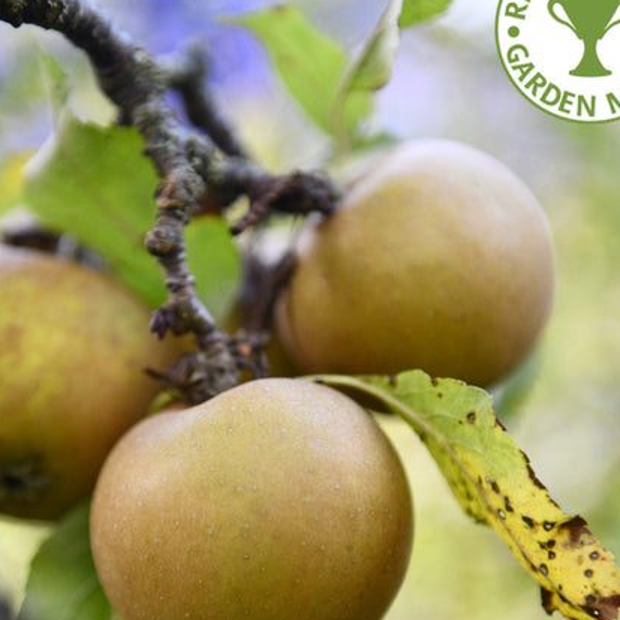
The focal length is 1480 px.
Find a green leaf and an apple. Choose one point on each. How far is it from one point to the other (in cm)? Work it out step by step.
Green leaf: at (502, 490), depth ≈ 31.3 cm
Apple: at (255, 527), depth ≈ 30.5 cm
Gap in the image plane ≈ 5.3 cm
Depth gap = 31.3 - 30.5 = 0.8 cm
Total distance = √(gap in the image plane² + depth gap²) = √(5.3² + 0.8²) = 5.4 cm
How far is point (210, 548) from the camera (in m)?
0.307
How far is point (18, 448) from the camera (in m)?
0.361
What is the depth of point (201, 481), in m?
0.310
